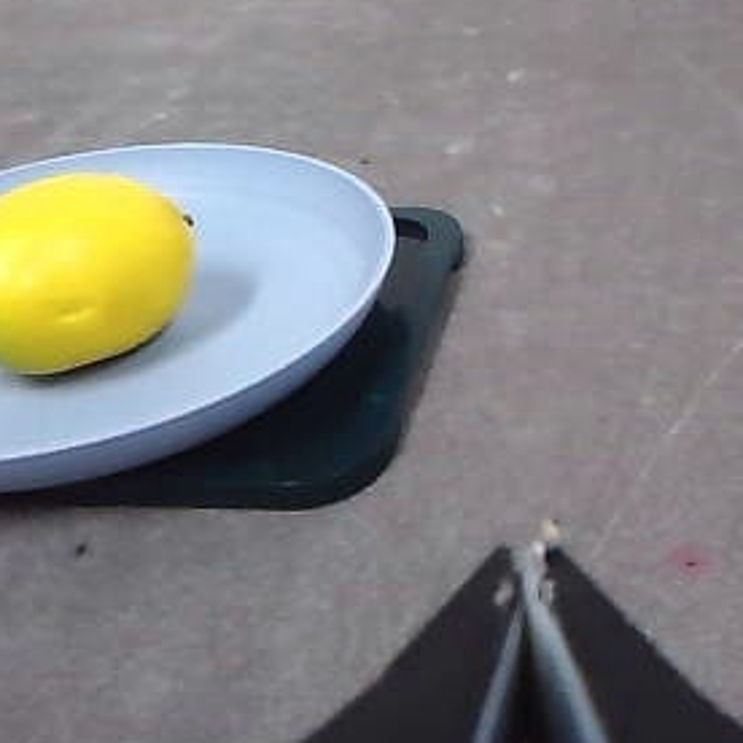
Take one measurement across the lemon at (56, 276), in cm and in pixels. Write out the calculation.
Real size ~ 5.8 cm
Edge pixels: (56, 176), (56, 372)
Apparent size = 372 - 176 = 196 px
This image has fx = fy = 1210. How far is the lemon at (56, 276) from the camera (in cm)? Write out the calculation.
Depth = focal length * real size / apparent size = 1210 * 5.8 / 196 = 35.8 cm
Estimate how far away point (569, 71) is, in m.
0.582
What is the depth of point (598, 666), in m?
0.100
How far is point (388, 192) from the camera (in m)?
0.488
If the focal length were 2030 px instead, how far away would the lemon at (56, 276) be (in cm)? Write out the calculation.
Depth = focal length * real size / apparent size = 2030 * 5.8 / 196 = 60.1 cm
